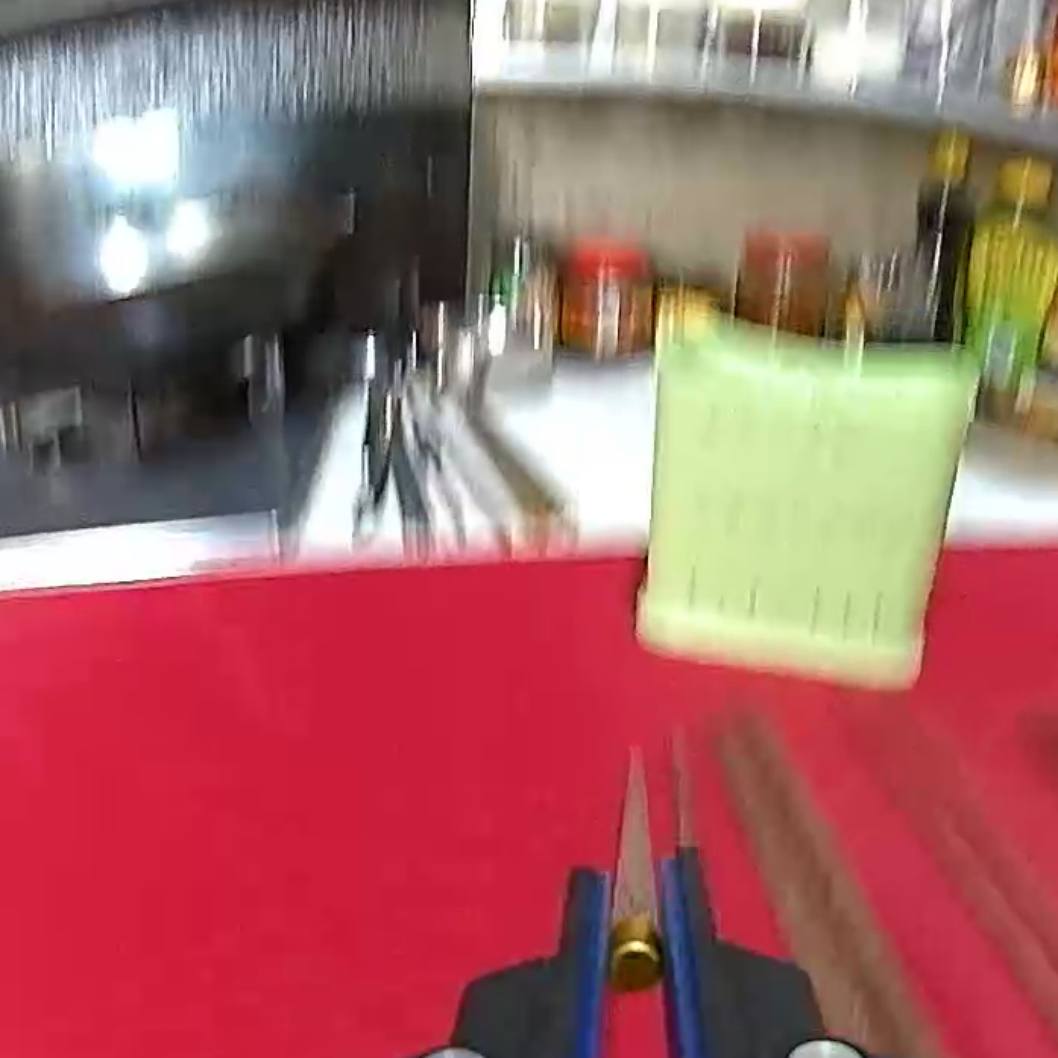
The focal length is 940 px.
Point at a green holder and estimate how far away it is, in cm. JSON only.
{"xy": [802, 512], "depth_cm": 40.4}
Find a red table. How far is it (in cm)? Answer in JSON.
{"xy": [96, 861], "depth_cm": 30.2}
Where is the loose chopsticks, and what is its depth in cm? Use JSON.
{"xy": [824, 906], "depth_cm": 30.7}
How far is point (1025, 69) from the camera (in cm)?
70.8
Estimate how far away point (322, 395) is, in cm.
73.5
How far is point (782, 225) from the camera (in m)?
0.861
